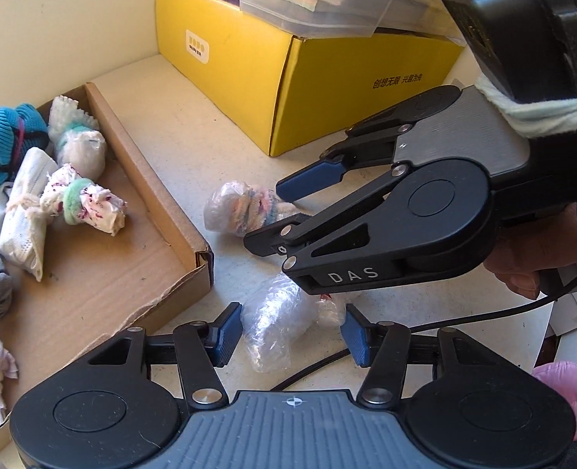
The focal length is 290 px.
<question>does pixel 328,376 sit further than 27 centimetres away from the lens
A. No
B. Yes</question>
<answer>A</answer>
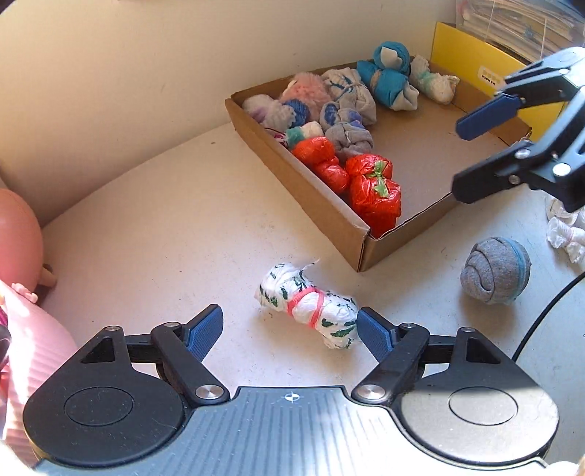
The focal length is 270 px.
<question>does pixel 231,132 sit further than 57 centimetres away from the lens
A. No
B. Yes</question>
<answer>A</answer>
